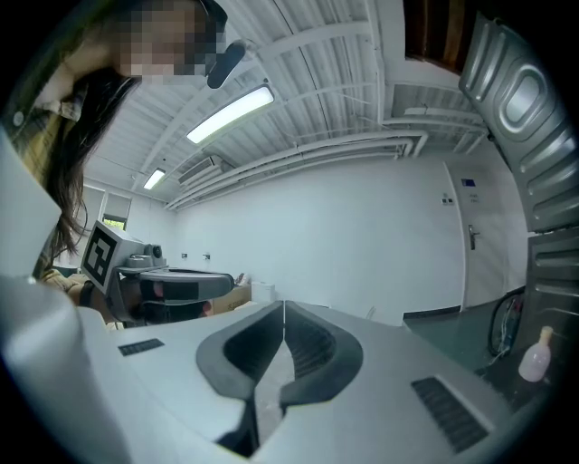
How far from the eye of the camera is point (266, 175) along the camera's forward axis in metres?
2.330

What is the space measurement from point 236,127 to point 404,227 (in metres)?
2.472

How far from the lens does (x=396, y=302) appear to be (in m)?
1.324

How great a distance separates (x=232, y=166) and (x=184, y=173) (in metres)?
1.120

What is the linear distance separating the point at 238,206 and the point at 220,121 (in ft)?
5.167

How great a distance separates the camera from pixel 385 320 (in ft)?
4.402

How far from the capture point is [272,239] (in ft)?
7.063

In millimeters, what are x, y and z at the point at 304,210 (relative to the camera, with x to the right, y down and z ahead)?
(260, -364, 1990)

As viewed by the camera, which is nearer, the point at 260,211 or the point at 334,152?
the point at 334,152

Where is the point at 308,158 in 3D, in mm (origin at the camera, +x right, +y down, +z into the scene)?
(305, -1110, 1803)

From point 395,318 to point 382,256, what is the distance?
835 mm

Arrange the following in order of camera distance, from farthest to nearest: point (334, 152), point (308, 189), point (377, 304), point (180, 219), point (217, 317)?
point (180, 219) > point (308, 189) > point (334, 152) > point (377, 304) > point (217, 317)

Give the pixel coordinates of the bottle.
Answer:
[536,356]

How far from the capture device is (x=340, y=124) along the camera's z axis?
1469 mm

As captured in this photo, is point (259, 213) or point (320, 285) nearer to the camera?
point (320, 285)

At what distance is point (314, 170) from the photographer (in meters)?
2.002

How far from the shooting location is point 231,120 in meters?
1.146

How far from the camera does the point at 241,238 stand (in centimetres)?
242.6
